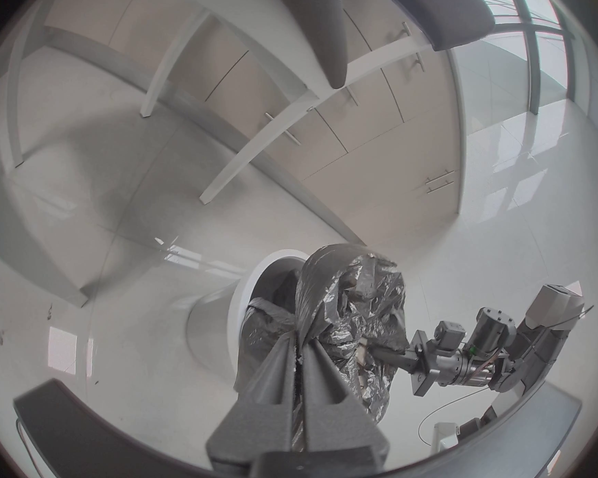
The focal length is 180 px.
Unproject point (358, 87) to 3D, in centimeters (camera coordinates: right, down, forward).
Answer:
(16.7, -42.4, 39.6)

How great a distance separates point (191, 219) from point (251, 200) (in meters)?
0.244

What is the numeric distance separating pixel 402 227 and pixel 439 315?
57.7 cm

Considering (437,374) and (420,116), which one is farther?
(420,116)

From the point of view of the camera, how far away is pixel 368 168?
2.151 feet

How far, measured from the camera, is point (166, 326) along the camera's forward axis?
269 mm

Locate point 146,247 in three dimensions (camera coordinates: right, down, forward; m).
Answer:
(-0.310, 0.016, 0.290)

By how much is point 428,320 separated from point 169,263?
1.207 meters

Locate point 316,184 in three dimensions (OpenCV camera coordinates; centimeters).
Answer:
(7.4, -22.8, 73.1)

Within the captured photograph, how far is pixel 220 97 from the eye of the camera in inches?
15.66

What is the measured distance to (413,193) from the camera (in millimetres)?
775

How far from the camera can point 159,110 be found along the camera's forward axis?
1.266ft

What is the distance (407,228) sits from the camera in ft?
3.477

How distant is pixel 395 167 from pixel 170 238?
2.626 feet

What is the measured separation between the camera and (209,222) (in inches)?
17.27

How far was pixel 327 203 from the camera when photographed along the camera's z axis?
33.03 inches

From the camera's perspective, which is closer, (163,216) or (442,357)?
(442,357)

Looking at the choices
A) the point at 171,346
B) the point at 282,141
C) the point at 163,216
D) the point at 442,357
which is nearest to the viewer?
the point at 442,357

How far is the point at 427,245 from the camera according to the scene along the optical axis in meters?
0.982

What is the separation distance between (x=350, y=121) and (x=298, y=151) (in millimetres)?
202

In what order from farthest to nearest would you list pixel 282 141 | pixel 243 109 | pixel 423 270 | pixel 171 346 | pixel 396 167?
pixel 423 270, pixel 396 167, pixel 282 141, pixel 243 109, pixel 171 346

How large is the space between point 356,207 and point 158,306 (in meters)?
0.870

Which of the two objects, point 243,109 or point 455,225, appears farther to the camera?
point 455,225
